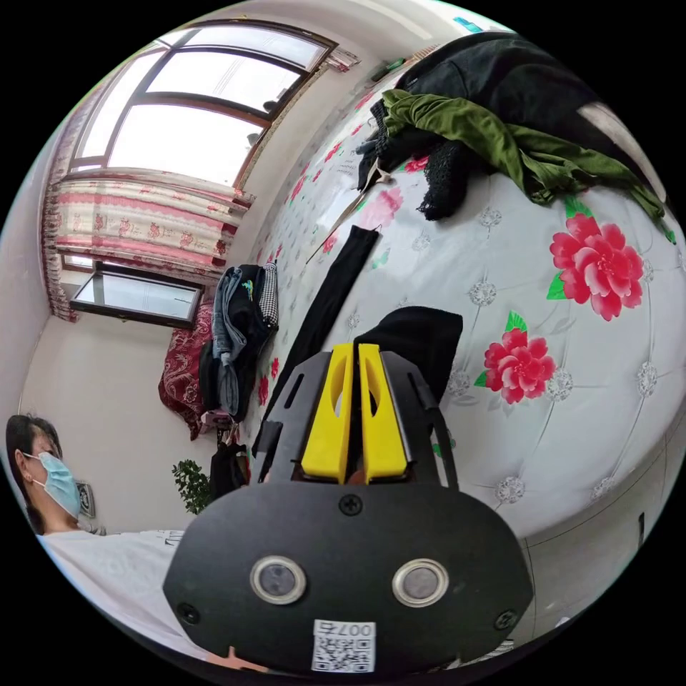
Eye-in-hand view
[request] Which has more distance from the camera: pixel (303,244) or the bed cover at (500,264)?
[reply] Pixel (303,244)
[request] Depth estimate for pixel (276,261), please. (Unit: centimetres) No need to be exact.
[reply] Roughly 110 centimetres
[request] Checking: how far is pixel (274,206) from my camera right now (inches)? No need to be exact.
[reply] Roughly 59 inches
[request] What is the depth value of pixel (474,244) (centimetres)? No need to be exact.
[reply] Roughly 25 centimetres
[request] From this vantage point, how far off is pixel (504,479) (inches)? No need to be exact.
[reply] Roughly 7 inches
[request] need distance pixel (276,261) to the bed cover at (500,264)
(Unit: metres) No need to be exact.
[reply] Roughly 1.16 metres
